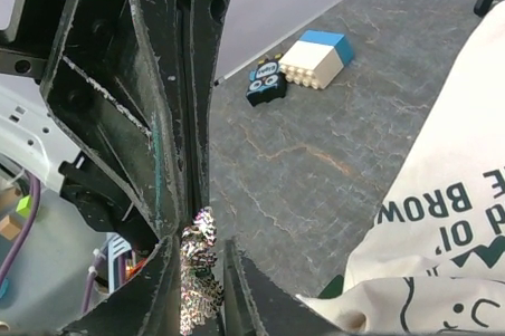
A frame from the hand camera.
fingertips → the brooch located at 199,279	0.011m.
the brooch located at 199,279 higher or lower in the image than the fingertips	Lower.
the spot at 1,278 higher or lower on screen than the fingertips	Lower.
